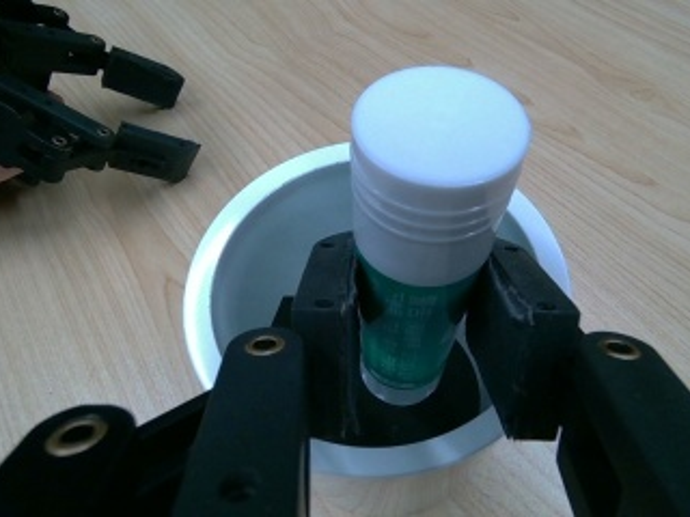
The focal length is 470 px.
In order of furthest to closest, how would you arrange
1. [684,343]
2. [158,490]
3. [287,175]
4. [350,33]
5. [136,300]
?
[350,33]
[136,300]
[684,343]
[287,175]
[158,490]

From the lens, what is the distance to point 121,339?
21.2 centimetres

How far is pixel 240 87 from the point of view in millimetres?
306

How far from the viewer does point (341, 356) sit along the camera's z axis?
3.01 inches

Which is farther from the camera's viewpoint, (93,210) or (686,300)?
(93,210)

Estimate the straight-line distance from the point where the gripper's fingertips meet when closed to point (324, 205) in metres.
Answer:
0.04

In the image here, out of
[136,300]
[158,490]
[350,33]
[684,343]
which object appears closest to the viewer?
[158,490]

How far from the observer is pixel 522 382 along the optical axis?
75 millimetres

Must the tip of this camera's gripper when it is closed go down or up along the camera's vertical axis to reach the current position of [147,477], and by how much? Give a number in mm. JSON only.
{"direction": "down", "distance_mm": 22}

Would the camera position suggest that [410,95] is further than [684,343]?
No

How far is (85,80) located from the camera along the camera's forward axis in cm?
32.3

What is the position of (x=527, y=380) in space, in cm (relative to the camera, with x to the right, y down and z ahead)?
(3.0, 2.0, 7.4)

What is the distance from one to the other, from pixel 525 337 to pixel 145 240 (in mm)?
213

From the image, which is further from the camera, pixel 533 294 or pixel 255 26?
pixel 255 26

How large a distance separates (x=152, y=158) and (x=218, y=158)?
0.04 metres

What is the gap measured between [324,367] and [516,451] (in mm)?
125

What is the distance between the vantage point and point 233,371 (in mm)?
66

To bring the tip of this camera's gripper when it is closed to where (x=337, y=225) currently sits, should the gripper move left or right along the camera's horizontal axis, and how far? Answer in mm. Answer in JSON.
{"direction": "left", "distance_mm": 18}

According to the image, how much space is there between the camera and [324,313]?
0.07 meters

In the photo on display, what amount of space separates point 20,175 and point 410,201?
238 mm

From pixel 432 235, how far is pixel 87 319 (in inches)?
7.84

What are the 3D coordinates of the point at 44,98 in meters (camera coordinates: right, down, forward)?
(-0.131, -0.070, 0.213)

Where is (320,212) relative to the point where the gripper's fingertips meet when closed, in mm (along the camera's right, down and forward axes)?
(-23, -20, 26)

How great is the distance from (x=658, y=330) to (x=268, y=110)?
239 millimetres

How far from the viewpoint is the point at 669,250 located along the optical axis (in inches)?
8.20

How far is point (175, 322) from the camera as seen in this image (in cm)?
21.4

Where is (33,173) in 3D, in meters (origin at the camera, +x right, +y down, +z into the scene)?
(-0.132, -0.036, 0.208)
